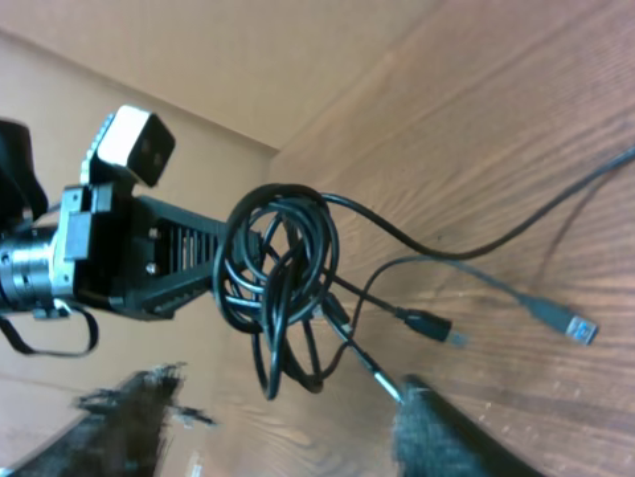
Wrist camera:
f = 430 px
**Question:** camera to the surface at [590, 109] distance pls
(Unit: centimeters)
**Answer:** The distance between the lens and the surface at [590, 109] is 31 cm.

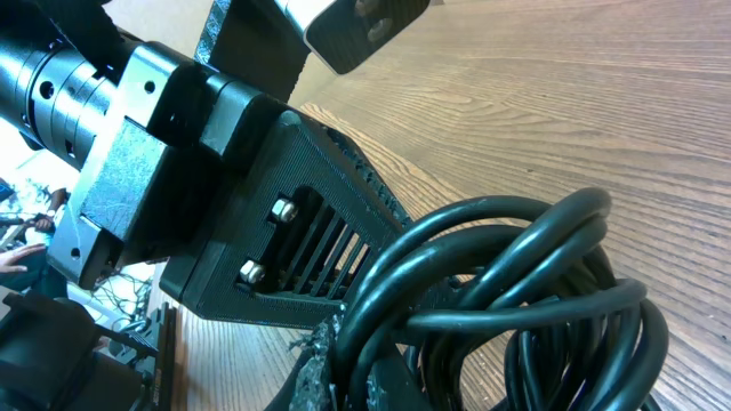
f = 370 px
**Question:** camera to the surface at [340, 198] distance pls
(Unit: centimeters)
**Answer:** The distance between the lens and the surface at [340, 198] is 10 cm.

